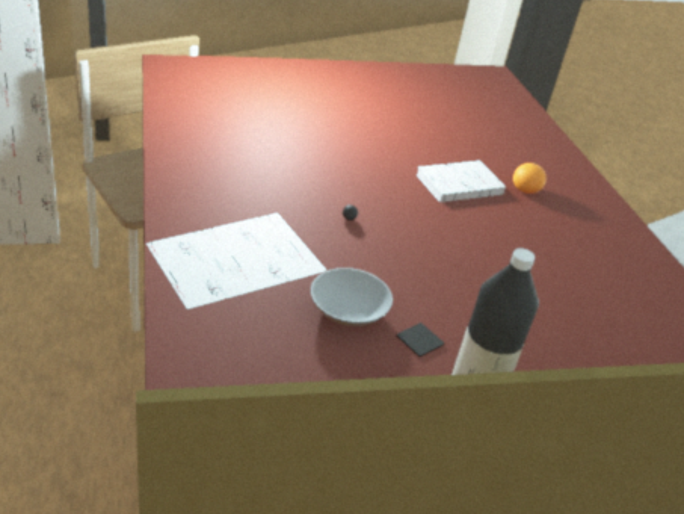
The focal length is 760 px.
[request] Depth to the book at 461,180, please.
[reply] 1.83 m
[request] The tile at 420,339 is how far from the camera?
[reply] 1.39 m
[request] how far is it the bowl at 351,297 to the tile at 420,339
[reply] 0.16 m
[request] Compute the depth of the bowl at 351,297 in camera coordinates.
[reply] 1.46 m
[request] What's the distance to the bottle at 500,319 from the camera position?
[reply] 1.13 m
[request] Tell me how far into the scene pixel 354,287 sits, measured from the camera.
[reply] 1.47 m
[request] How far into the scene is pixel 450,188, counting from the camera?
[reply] 1.79 m
